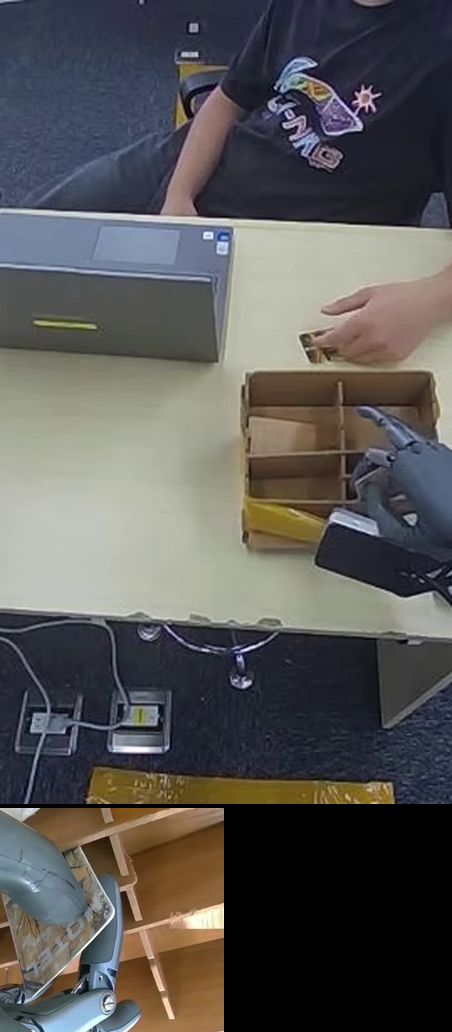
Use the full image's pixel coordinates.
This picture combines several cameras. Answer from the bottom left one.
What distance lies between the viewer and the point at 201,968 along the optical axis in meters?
0.247

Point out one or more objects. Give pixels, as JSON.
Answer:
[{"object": "card", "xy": [62, 932]}]

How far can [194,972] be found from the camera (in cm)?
24.7

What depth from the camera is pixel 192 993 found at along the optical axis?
239 millimetres

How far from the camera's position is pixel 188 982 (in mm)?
243
